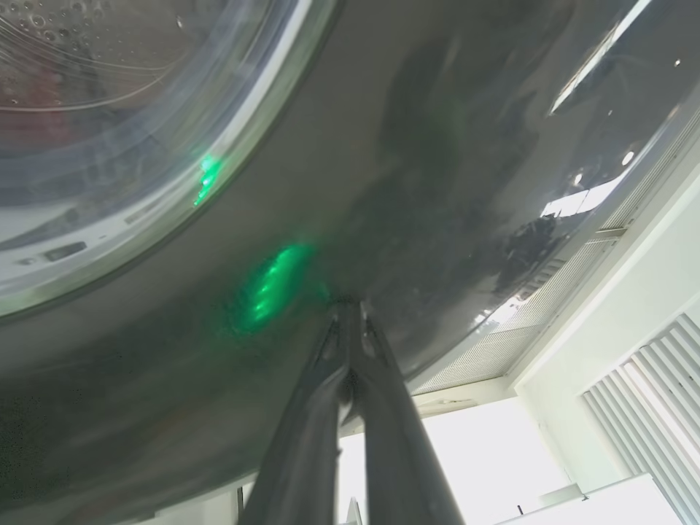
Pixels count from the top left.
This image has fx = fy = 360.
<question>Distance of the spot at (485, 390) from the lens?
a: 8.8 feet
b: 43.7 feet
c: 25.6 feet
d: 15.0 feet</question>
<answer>a</answer>
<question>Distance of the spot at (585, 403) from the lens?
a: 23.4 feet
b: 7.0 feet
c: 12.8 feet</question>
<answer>b</answer>
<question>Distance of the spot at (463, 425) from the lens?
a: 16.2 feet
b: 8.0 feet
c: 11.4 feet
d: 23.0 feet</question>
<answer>b</answer>
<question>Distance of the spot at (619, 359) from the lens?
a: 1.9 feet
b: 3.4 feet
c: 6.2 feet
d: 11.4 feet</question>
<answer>c</answer>
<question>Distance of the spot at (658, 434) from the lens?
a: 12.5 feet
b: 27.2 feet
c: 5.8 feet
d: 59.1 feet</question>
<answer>c</answer>
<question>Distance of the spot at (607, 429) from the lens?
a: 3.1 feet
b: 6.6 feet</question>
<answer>b</answer>
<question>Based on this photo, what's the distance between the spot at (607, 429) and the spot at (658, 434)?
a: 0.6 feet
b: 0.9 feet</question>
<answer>b</answer>
